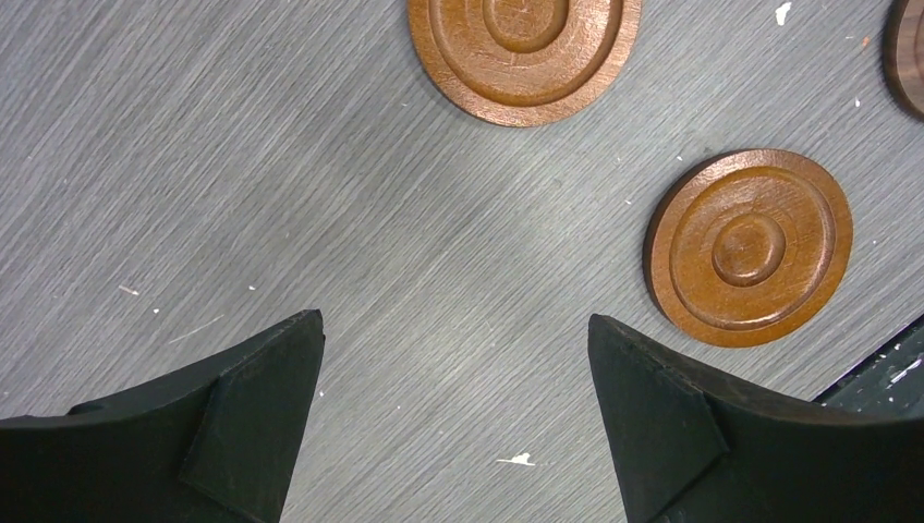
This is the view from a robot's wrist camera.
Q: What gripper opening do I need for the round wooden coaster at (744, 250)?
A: 10.8 centimeters.
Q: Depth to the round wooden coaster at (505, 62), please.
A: 22.5 centimeters.
